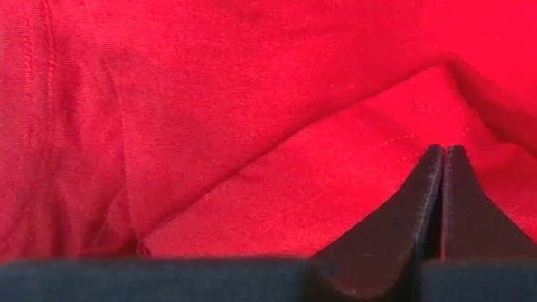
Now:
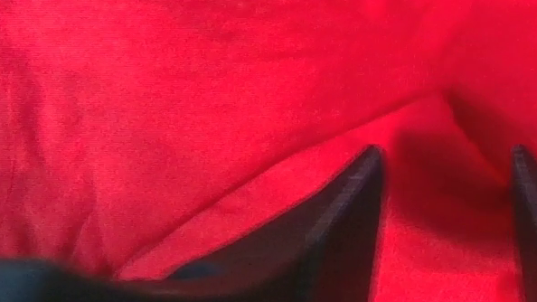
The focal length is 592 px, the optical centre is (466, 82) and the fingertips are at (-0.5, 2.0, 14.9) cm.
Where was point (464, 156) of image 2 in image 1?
[467, 123]
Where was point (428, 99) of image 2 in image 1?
[433, 71]
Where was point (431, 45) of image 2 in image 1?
[436, 22]
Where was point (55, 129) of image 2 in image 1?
[92, 108]
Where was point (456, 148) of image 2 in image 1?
[460, 116]
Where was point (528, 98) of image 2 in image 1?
[524, 70]
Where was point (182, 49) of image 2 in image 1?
[213, 29]
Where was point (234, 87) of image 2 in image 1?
[259, 63]
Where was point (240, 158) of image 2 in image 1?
[262, 130]
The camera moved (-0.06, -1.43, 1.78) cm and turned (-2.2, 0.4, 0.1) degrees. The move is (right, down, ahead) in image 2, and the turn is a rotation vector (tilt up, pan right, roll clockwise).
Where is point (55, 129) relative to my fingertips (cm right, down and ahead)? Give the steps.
Same point in image 1: (92, 108)
Lens distortion: small
Without the rotation = (92, 108) rotated by (2.2, -0.4, -0.1) degrees = (87, 86)
Disparity in y = 86 - 129 = -43 px
Pixels from centre = 86 - 82 = 4 px
Depth = (focal length * move down - pixels from centre * move ahead) / disparity = (592 * (-1.43) - 4 * 1.78) / (-43) = (-846.56 - 7.12) / (-43) = -853.68 / (-43) = 19.9 cm
Right of the camera ~ -14.0 cm
Down from the camera ~ 1.6 cm
Offset = (right, down, depth) - fingertips = (-14.0, 1.6, 19.9) - (-0.5, 2.0, 14.9) = (-13.5, -0.4, 5.0) cm
Would closing now pinch that exact spot? no
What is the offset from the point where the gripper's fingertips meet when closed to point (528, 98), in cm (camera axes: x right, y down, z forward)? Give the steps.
Same point in image 1: (524, 70)
Lens distortion: small
Without the rotation = (524, 70) rotated by (2.2, -0.4, -0.1) degrees = (520, 47)
Disparity in y = 47 - 98 = -51 px
Pixels from centre = 47 - 82 = -35 px
Depth = (focal length * move down - pixels from centre * move ahead) / disparity = (592 * (-1.43) - (-35) * 1.78) / (-51) = (-846.56 - (-62.3)) / (-51) = -784.26 / (-51) = 15.4 cm
Right of the camera = (x - centre x) * depth / focal length = (528 - 466) * 15.4 / 592 = 1.6 cm
Down from the camera = (y - centre y) * depth / focal length = (98 - 82) * 15.4 / 592 = 0.4 cm
Offset = (right, down, depth) - fingertips = (1.6, 0.4, 15.4) - (-0.5, 2.0, 14.9) = (2.1, -1.6, 0.5) cm
Would closing now pinch that exact spot? no
